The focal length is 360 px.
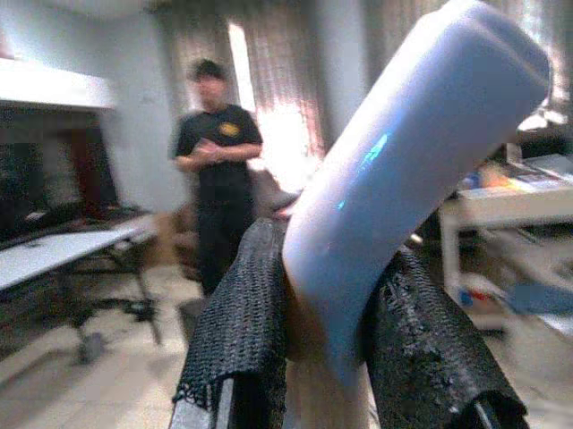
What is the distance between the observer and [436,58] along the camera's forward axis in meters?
0.064

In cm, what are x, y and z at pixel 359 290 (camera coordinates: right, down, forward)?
(1.4, 1.6, 7.1)

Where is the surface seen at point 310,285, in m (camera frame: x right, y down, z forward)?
(0.005, 0.015, 0.073)

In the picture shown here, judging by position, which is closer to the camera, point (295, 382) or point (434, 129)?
point (434, 129)

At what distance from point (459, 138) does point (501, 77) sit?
0.040 feet

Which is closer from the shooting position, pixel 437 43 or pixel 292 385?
pixel 437 43

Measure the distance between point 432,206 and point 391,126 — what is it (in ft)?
0.056

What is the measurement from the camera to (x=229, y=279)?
0.074 metres

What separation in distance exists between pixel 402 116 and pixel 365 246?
2.4 cm

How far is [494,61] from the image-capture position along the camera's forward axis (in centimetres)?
6.2

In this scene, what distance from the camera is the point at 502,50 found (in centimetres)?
6.2

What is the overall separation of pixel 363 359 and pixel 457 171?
0.142 ft

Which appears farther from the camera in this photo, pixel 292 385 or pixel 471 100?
pixel 292 385

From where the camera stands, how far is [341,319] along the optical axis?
0.074 metres

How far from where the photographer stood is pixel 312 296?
7.4cm

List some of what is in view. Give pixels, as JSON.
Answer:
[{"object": "person", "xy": [216, 171]}]

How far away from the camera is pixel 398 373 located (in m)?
0.061

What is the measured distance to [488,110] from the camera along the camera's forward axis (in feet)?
0.210
